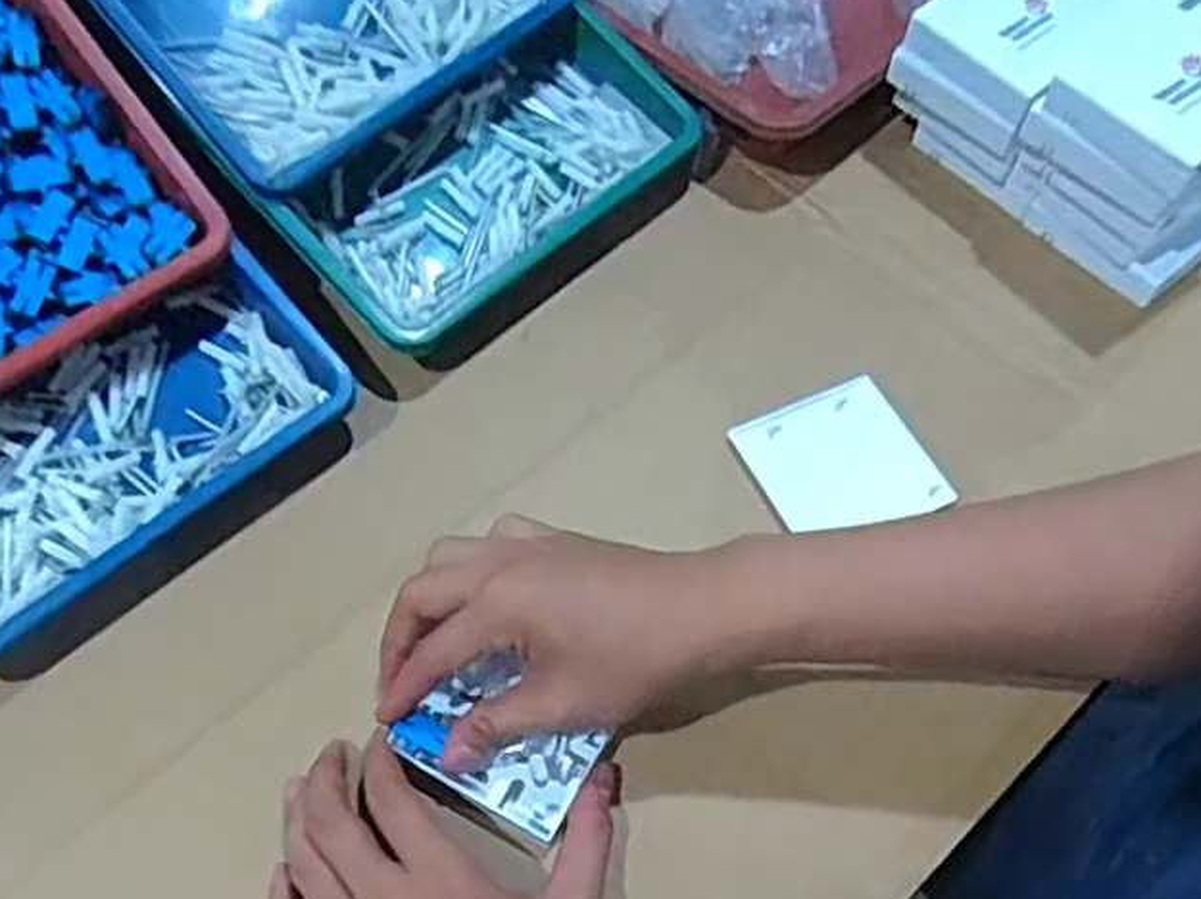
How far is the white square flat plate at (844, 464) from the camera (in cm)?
56.1
